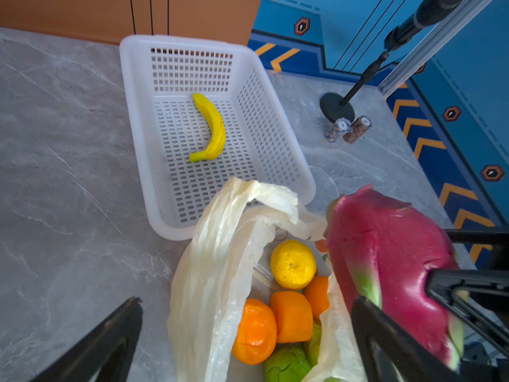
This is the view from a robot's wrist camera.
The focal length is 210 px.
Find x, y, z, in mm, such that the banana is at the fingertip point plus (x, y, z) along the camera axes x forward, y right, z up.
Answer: 344, -73, 190
